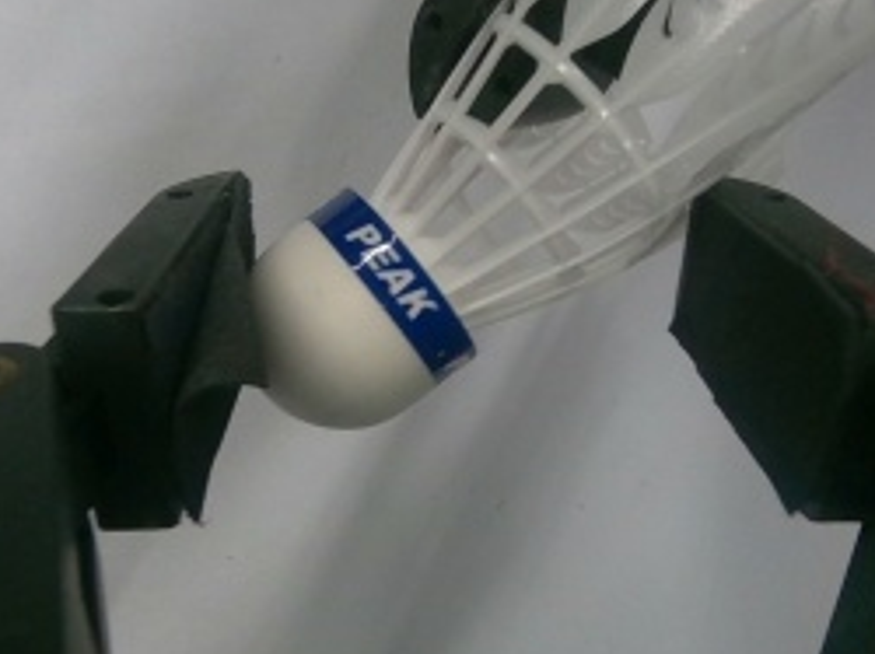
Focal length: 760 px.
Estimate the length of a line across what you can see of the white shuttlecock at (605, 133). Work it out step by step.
Actual size ≈ 3.2 cm
Edge pixels: (497, 11), (680, 218)
Size in the image = √((680 − 497)² + (218 − 11)²) = 276 px
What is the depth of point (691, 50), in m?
0.083
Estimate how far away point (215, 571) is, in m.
0.147
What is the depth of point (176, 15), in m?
0.174
